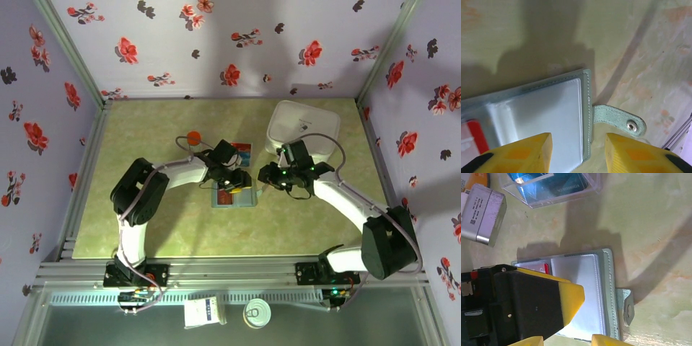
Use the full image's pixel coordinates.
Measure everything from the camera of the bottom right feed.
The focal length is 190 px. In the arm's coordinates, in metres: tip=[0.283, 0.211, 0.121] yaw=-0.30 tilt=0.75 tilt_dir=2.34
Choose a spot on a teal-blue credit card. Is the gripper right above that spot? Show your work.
Teal-blue credit card: pixel (562, 186)
Where the gripper would land: (638, 299)
Offset right in the picture ≈ -0.073 m
Offset up in the picture ≈ 0.118 m
Picture right, in the arm's axes = (cos(yaw), sin(yaw)) = (cos(-0.30), sin(-0.30)) = (0.955, -0.296)
Picture up, in the arm's axes = (-sin(yaw), cos(yaw)) = (0.296, 0.955)
Move = offset right · picture right + offset up · picture up = -0.073 · (0.955, -0.296) + 0.118 · (0.296, 0.955) = (-0.035, 0.134) m
Target = tip + move = (0.283, 0.211) + (-0.035, 0.134) = (0.248, 0.345) m
Length of the move = √((-0.035)² + 0.134²) = 0.138 m
Lined up (within 0.02 m)? 0.138 ≥ 0.02, so no
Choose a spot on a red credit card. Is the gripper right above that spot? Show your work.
Red credit card: pixel (544, 268)
Where the gripper would land: (638, 299)
Offset right in the picture ≈ -0.111 m
Offset up in the picture ≈ 0.027 m
Picture right, in the arm's axes = (cos(yaw), sin(yaw)) = (cos(-0.30), sin(-0.30)) = (0.955, -0.296)
Picture up, in the arm's axes = (-sin(yaw), cos(yaw)) = (0.296, 0.955)
Move = offset right · picture right + offset up · picture up = -0.111 · (0.955, -0.296) + 0.027 · (0.296, 0.955) = (-0.098, 0.059) m
Target = tip + move = (0.283, 0.211) + (-0.098, 0.059) = (0.185, 0.270) m
Length of the move = √((-0.098)² + 0.059²) = 0.114 m
Lined up (within 0.02 m)? 0.114 ≥ 0.02, so no
